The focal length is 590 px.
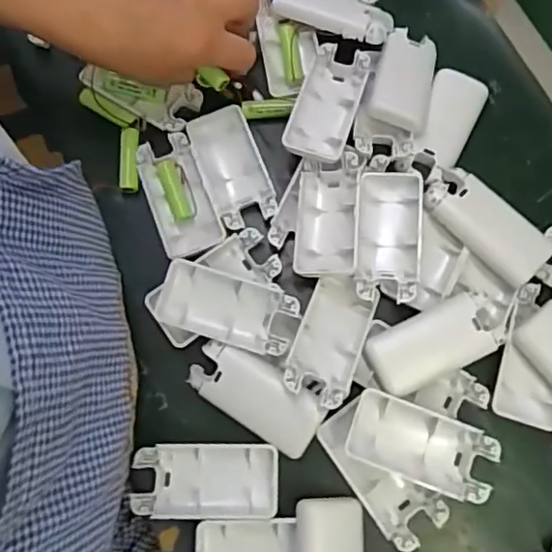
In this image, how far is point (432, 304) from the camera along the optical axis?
421 mm

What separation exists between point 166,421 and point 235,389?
0.06 metres

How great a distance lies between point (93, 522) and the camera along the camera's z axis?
317 millimetres

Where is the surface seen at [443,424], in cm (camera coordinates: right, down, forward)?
(10.9, 9.6, 38.8)

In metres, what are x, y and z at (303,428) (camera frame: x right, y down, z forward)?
(0.018, 0.100, 0.401)

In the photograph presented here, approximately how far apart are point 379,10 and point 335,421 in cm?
31.7

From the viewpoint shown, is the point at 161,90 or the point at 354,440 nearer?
the point at 354,440

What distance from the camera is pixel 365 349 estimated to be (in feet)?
1.35

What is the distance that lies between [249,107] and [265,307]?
158 millimetres

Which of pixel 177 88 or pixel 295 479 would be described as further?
pixel 177 88

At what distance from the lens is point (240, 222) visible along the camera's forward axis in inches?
17.25

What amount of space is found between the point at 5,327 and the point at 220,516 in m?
0.21

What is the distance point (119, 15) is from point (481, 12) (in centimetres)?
29.0

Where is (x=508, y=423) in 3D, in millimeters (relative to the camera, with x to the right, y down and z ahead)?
(163, 103, 417)

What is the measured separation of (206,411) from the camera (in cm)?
42.5

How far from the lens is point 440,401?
1.375ft

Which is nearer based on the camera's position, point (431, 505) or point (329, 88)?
point (431, 505)

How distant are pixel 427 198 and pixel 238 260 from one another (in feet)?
0.48

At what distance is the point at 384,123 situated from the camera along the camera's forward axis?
442 mm

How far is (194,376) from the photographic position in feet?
1.36

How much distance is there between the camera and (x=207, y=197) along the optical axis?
44.1cm
